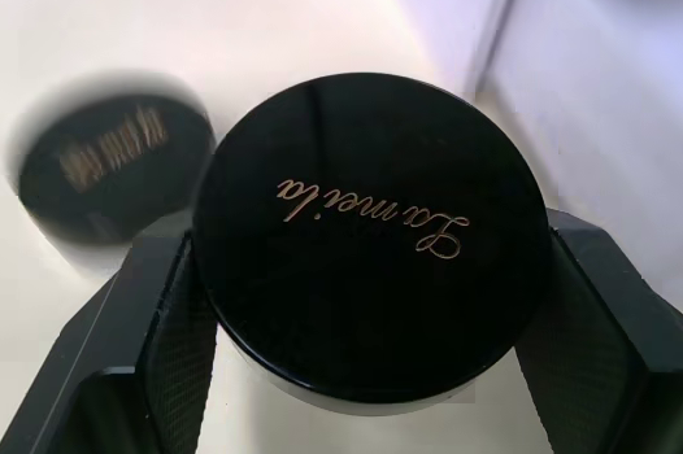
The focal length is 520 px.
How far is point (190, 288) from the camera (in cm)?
7.5
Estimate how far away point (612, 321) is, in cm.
6.1
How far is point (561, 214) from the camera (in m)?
0.083
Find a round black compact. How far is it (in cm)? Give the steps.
Pixel: (374, 243)
Edges: (267, 101), (474, 377)
Apparent size = sqrt((474 - 267)^2 + (377 - 101)^2) = 345 px
True size ≈ 5.0 cm
Depth = focal length * true size / apparent size = 520 * 5.0 / 345 = 7.5 cm
